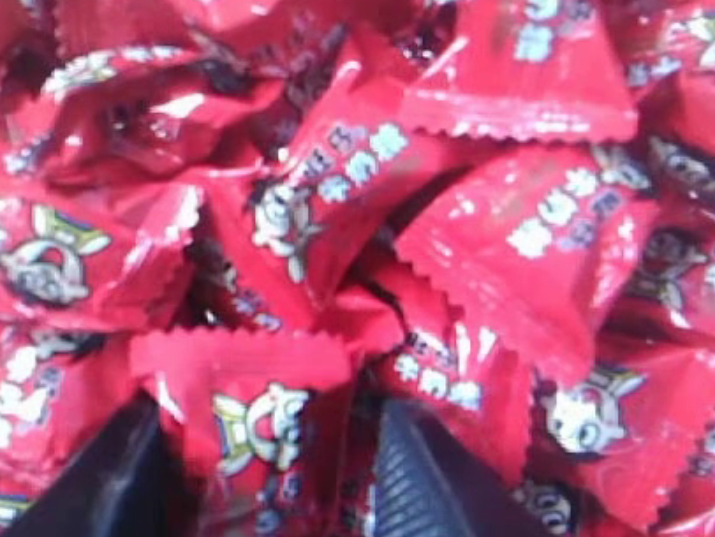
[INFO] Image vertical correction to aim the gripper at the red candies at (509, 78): up
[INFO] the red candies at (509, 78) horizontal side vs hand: right
